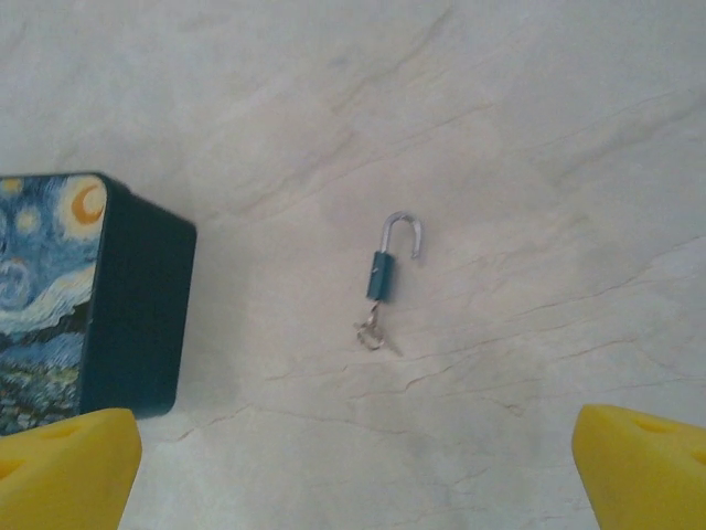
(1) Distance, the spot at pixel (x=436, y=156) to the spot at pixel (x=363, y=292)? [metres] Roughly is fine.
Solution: Approx. 0.09m
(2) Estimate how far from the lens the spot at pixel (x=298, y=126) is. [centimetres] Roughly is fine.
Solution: Approx. 28cm
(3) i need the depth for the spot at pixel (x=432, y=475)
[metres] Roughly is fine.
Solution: Approx. 0.22m
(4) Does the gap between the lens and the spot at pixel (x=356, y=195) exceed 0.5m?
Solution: No
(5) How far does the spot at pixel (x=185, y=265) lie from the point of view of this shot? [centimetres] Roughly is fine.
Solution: Approx. 27cm
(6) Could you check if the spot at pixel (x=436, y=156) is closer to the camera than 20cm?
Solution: No
